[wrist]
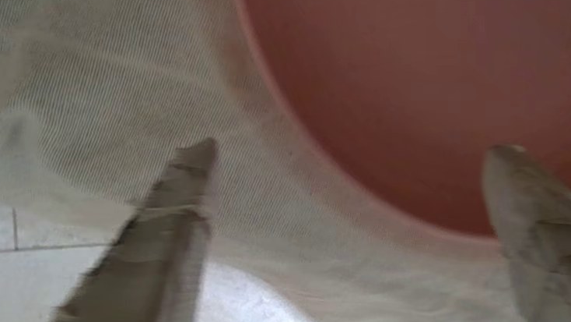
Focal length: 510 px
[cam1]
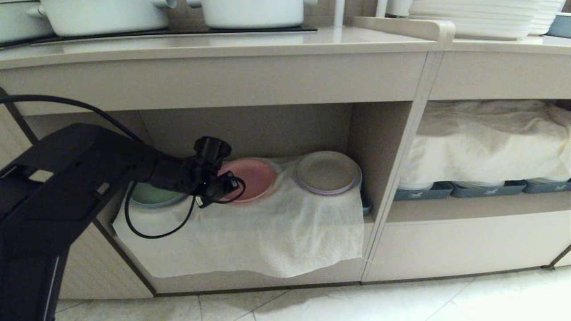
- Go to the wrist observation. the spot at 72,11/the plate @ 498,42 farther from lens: the plate @ 498,42
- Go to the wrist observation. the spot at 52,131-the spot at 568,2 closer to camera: the spot at 52,131
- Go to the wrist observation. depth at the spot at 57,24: 15.6 cm
